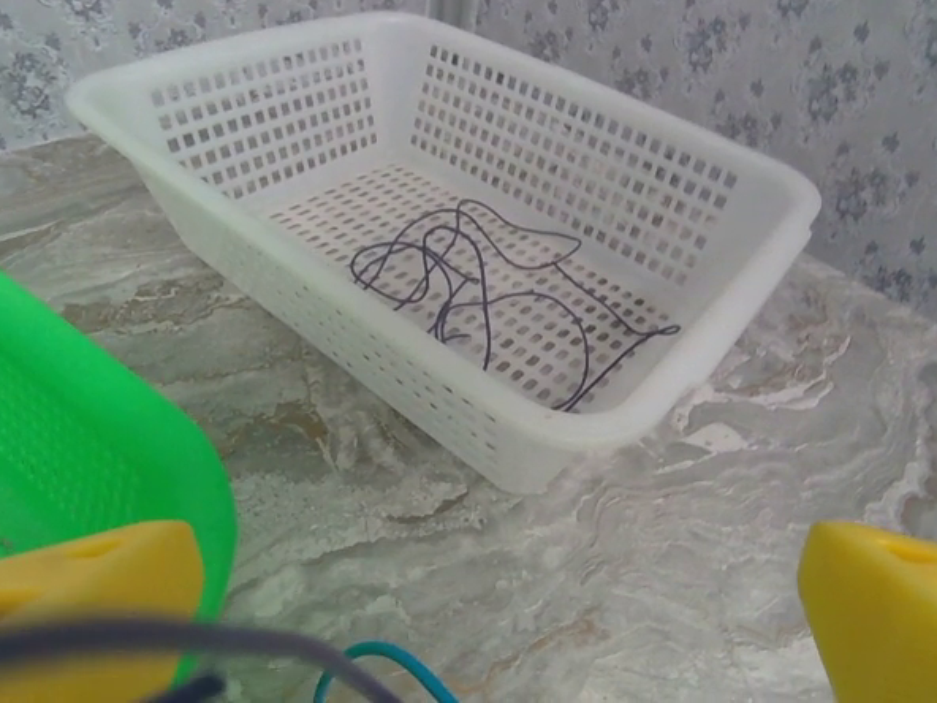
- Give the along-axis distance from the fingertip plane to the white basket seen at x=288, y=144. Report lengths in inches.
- 14.8 in along the approach axis.
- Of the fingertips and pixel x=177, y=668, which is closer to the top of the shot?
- The fingertips are nearer the top of the shot than pixel x=177, y=668.
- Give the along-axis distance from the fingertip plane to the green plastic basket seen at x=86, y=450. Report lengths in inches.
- 3.9 in along the approach axis.
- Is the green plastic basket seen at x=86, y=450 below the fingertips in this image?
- No.
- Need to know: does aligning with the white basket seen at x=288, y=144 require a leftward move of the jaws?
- Yes
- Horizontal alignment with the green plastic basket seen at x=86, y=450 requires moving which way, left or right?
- Left, as far as I can tell.
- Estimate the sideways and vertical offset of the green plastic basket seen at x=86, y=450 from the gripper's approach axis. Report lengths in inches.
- It's 5.4 in to the left and 2.2 in down.
